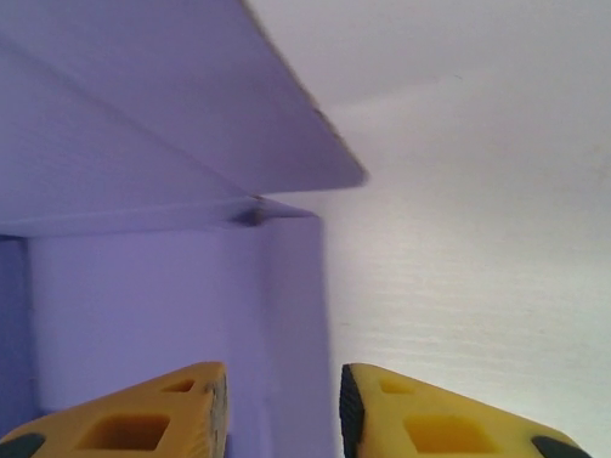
Between the spot at pixel (x=564, y=399) and the spot at pixel (x=594, y=339), how far is it in mm? Leave out the unit.
Answer:
20
The spot at pixel (x=63, y=416) is less than 100 mm from camera, true?
Answer:
Yes.
How far is the spot at pixel (x=470, y=423) from where the picture was taken in mm? Leave out the unit.
Answer:
72
Tell me how far it is between the spot at pixel (x=470, y=423) and the spot at pixel (x=420, y=352). Give it in mm. Leave out the unit.
Answer:
92
For this image, determine the depth of the spot at pixel (x=594, y=339). Give it in mm. Leave out the unit.
Answer:
144
The spot at pixel (x=409, y=243) to the spot at pixel (x=63, y=416), how far in mm? Leave out the unit.
Answer:
117
What's the depth of the spot at pixel (x=420, y=352) in this frame in mm? Leave out the unit.
Answer:
161
